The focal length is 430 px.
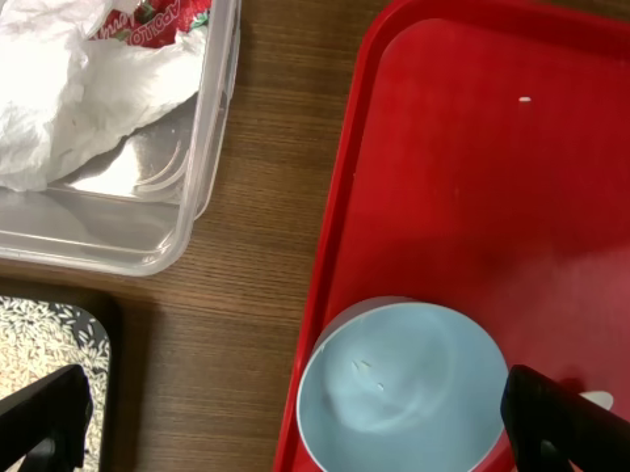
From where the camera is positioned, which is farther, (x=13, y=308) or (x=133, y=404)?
(x=133, y=404)

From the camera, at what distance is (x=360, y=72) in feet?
0.76

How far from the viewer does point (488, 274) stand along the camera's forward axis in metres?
0.28

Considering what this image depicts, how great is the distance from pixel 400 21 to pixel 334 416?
0.784 feet

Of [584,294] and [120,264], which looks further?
[584,294]

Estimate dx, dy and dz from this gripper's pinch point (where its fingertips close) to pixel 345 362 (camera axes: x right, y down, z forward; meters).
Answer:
(0.024, 0.047, 0.179)

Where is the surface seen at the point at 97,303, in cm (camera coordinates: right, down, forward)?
(-13.3, 4.2, 25.6)

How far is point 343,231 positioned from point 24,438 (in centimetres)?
20.4

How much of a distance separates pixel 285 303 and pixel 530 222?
0.16 m

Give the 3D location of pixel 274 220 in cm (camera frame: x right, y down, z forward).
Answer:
(-2.4, -0.9, 25.9)

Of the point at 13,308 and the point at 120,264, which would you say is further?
the point at 13,308

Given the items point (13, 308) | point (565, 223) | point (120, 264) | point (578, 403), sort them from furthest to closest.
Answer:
point (565, 223) > point (13, 308) > point (120, 264) > point (578, 403)

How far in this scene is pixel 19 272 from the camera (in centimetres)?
25.2

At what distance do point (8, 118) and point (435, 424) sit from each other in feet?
0.92

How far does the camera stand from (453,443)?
0.25 m

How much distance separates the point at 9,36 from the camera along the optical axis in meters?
0.17

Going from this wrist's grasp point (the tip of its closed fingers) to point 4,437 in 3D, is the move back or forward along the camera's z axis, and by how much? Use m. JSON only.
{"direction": "back", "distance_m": 0.028}

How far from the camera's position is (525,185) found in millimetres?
265

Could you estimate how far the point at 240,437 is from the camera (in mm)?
285

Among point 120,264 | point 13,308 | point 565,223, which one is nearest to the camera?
point 120,264

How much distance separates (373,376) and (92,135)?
220 millimetres

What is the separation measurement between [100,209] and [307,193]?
12.1 cm

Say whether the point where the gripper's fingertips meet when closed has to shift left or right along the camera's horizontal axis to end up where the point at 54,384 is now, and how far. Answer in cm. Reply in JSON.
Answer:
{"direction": "left", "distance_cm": 4.6}

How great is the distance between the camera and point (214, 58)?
0.472ft

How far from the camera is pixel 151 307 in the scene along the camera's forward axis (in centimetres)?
26.2

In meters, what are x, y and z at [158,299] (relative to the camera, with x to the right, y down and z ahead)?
(-0.098, 0.040, 0.262)

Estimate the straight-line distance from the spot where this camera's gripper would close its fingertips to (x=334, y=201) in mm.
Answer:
157
